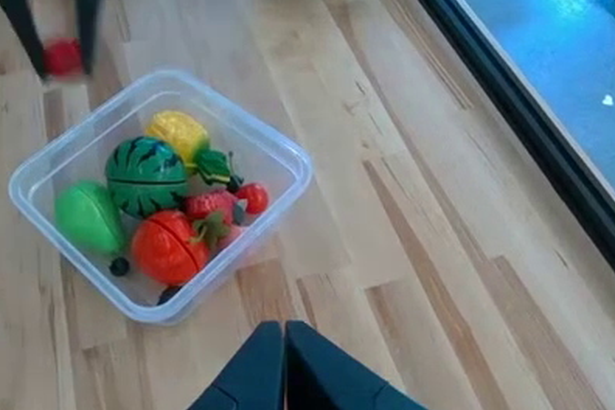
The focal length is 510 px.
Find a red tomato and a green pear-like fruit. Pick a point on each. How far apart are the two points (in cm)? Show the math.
Red tomato: at (165, 246), depth ≈ 35.1 cm
Green pear-like fruit: at (89, 216), depth ≈ 37.5 cm
Offset in the image plane ≈ 6.4 cm
Depth offset = 37.5 - 35.1 = 2.4 cm
Total distance = √(offset in the image plane² + depth offset²) = √(6.4² + 2.4²) = 6.8 cm
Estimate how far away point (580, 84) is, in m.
1.512
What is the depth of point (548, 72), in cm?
153.4
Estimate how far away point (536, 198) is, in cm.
41.3
